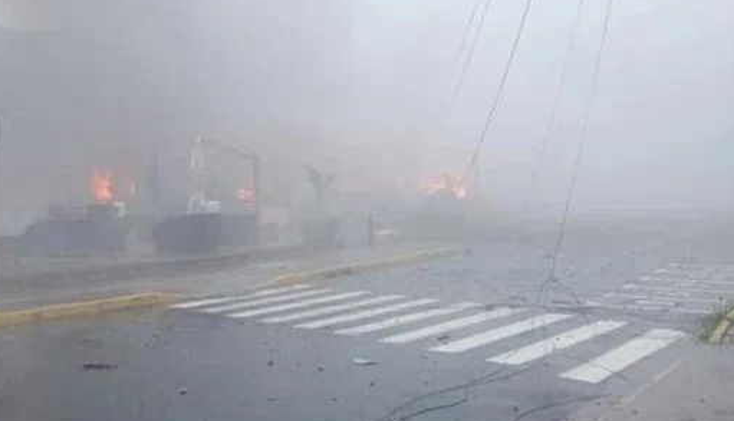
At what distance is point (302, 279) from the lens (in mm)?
10543

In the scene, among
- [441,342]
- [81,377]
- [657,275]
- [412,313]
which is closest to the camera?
[81,377]

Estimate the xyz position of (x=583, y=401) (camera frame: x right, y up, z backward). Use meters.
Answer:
(1.06, -0.94, -4.66)

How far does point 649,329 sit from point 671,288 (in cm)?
279

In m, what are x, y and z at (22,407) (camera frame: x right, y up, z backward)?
(-1.68, -0.96, -4.58)

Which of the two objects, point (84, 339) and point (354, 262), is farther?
point (354, 262)

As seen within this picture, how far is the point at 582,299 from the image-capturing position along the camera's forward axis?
8.76 metres

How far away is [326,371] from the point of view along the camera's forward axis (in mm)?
5498

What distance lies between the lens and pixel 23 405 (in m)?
4.61

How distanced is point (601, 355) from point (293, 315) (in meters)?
2.91

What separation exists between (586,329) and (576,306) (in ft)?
4.28

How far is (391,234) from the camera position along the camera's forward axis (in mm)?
17914

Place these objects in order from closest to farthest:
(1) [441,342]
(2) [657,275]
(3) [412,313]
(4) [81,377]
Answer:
1. (4) [81,377]
2. (1) [441,342]
3. (3) [412,313]
4. (2) [657,275]

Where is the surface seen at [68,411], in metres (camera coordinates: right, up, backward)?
(-1.43, -0.96, -4.48)

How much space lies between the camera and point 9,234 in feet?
44.2

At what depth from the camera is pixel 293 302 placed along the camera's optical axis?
881 centimetres

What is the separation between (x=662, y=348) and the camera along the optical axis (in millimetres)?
6164

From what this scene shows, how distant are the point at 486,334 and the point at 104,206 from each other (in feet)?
28.9

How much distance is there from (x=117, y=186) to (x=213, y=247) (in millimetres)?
7585

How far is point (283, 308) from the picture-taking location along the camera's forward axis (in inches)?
332

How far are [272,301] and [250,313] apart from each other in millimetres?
860

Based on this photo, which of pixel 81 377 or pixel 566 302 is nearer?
pixel 81 377

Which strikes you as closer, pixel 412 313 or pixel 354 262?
pixel 412 313
